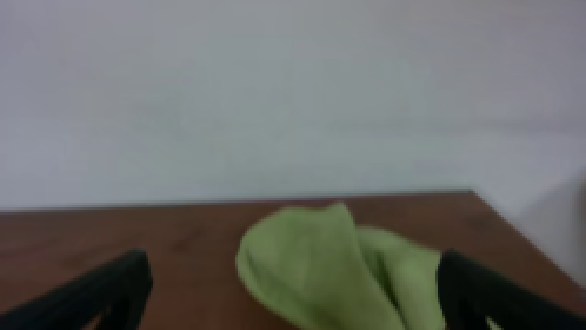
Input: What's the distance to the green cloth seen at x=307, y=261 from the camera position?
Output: Estimated at 13.6 inches.
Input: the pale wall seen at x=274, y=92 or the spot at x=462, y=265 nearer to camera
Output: The spot at x=462, y=265 is closer to the camera.
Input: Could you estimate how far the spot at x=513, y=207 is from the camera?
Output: It's 25.3 inches away.
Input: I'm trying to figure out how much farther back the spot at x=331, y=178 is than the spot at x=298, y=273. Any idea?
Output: About 7.2 inches further away.
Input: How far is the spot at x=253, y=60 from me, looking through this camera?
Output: Looks like 15.9 inches.
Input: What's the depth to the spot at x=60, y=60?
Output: 14.4 inches or so.
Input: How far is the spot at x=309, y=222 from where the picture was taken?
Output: I'd say 15.8 inches.
